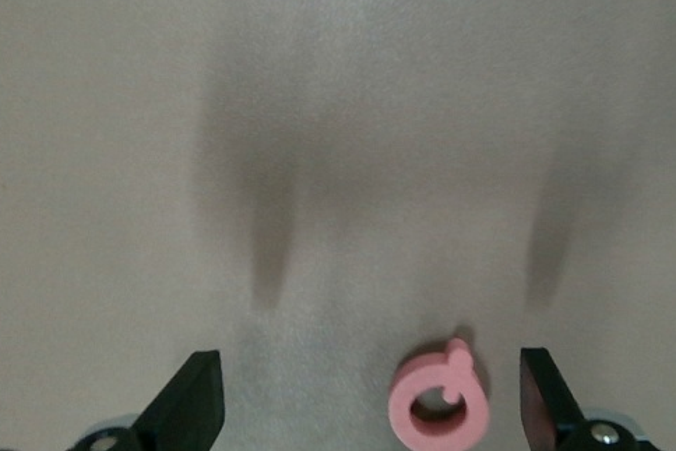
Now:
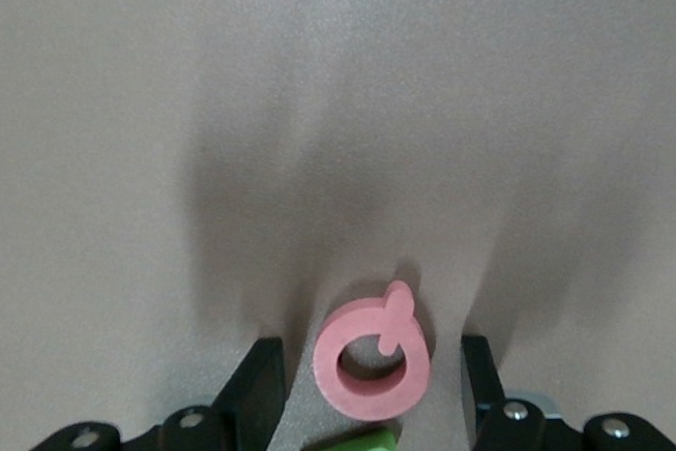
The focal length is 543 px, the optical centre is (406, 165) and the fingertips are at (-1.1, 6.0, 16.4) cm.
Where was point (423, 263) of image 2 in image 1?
[476, 319]
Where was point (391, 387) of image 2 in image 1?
[455, 428]
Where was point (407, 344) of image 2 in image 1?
[467, 392]
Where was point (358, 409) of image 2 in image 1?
[428, 448]
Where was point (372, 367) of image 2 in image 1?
[437, 411]
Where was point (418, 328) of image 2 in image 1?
[476, 379]
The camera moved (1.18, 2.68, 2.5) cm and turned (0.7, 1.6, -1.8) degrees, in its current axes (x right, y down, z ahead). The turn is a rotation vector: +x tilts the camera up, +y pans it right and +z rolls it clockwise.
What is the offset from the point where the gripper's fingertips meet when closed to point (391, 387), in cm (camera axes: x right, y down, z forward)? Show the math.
Match in image 1: (455, 428)
Lens distortion: small
With the camera's turn undone = (455, 428) rotated by (-0.7, -1.6, 1.8) degrees = (432, 437)
Parallax in y = 437 - 387 = 50 px
Pixels from centre = 437 - 165 = 272 px
Depth = (focal length * move down - pixels from centre * move ahead) / parallax = (543 * 2.68 - 272 * 2.5) / 50 = (1455.24 - 680) / 50 = 775.24 / 50 = 15.5 cm
Right of the camera = (x - centre x) * depth / focal length = (391 - 406) * 15.5 / 543 = -0.4 cm
Down from the camera = (y - centre y) * depth / focal length = (387 - 165) * 15.5 / 543 = 6.3 cm
From the fingertips = (right, down, depth) - fingertips = (-0.4, 6.3, 15.5) - (-1.1, 6.0, 16.4) = (0.7, 0.3, -0.9) cm
Between the fingers? yes
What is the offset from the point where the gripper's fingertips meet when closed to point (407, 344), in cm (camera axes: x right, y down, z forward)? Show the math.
Match in image 1: (467, 392)
Lens distortion: small
With the camera's turn undone = (467, 392) rotated by (-0.7, -1.6, 1.8) degrees = (445, 401)
Parallax in y = 401 - 344 = 57 px
Pixels from centre = 401 - 165 = 236 px
Depth = (focal length * move down - pixels from centre * move ahead) / parallax = (543 * 2.68 - 236 * 2.5) / 57 = (1455.24 - 590) / 57 = 865.24 / 57 = 15.2 cm
Right of the camera = (x - centre x) * depth / focal length = (407 - 406) * 15.2 / 543 = 0.0 cm
Down from the camera = (y - centre y) * depth / focal length = (344 - 165) * 15.2 / 543 = 5.0 cm
From the fingertips = (right, down, depth) - fingertips = (0.0, 5.0, 15.2) - (-1.1, 6.0, 16.4) = (1.1, -1.0, -1.2) cm
Between the fingers? maybe
